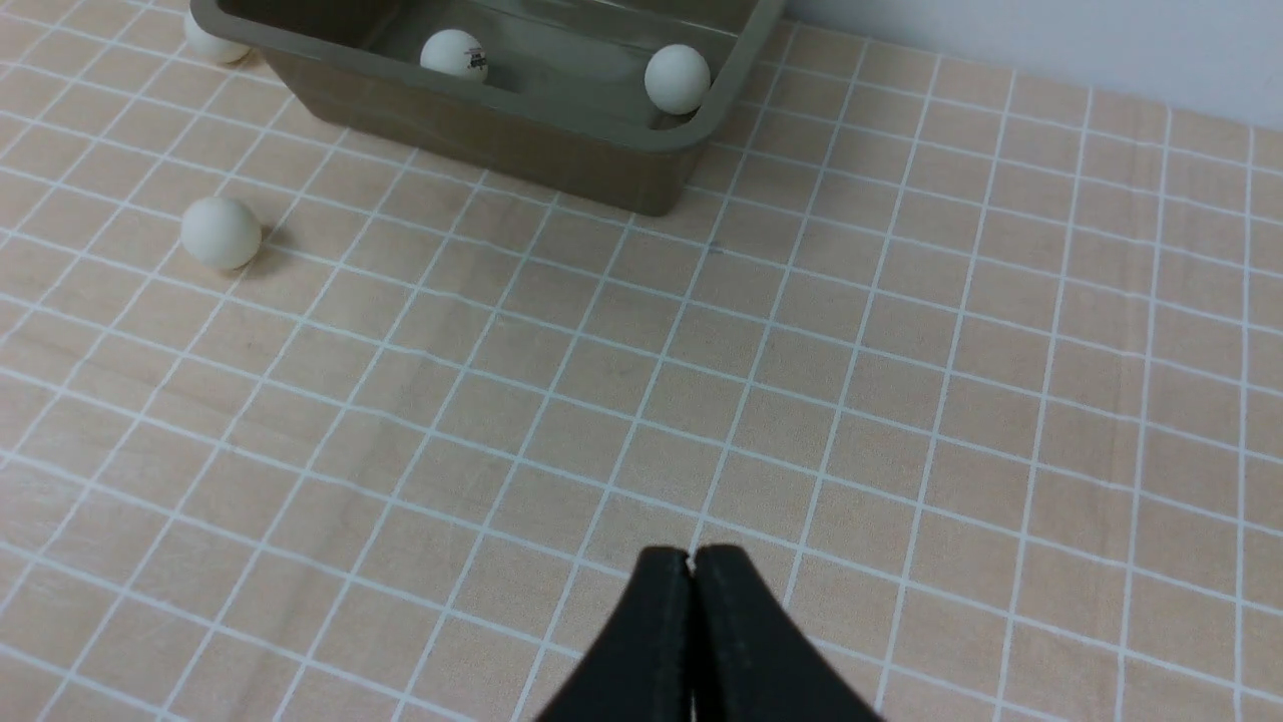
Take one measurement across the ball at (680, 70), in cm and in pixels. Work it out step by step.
True size ≈ 3.9 cm
Endpoints: (661, 109), (692, 48)
Size in pixels = √((692 - 661)² + (109 - 48)²) = 68 px
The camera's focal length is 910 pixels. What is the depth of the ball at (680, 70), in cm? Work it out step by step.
Depth = focal length · true size / size in pixels = 910 · 3.9 / 68 = 52.2 cm
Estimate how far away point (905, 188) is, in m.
0.535
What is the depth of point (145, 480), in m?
0.443
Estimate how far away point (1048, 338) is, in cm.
47.9
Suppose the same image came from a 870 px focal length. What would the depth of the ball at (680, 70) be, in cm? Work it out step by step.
Depth = focal length · true size / size in pixels = 870 · 3.9 / 68 = 49.9 cm
